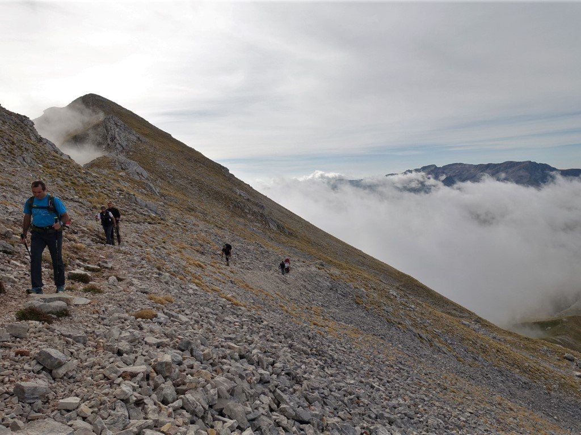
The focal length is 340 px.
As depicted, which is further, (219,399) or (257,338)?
(257,338)

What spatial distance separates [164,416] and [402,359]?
78.3ft

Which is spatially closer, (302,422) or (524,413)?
(302,422)

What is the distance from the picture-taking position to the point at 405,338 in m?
37.5

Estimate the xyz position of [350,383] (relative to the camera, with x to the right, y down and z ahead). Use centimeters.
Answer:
(287, 790, 1585)

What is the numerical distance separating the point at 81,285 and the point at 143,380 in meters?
7.10

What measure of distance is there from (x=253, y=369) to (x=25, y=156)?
113 ft

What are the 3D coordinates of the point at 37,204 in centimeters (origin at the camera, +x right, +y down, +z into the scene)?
(-895, -44, 1218)

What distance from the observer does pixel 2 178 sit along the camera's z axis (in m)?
25.2

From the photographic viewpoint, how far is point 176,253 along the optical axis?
86.2 feet

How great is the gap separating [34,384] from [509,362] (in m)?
56.8

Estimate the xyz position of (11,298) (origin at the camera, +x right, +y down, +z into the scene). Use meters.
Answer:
(-8.94, 2.60, 11.06)

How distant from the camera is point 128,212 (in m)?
35.2

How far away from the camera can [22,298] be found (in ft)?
36.6

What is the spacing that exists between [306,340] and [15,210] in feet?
57.1

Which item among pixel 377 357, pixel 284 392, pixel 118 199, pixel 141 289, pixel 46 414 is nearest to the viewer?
pixel 46 414

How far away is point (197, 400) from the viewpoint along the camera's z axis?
28.1 feet

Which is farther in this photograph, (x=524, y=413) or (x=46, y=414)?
(x=524, y=413)

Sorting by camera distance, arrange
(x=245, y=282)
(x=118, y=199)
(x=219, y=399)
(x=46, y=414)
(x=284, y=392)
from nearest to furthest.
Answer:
(x=46, y=414) < (x=219, y=399) < (x=284, y=392) < (x=245, y=282) < (x=118, y=199)

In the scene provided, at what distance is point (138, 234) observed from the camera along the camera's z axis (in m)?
28.3

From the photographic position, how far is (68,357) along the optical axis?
27.9 ft

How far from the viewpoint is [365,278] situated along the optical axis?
57.0m

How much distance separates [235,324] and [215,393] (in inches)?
266
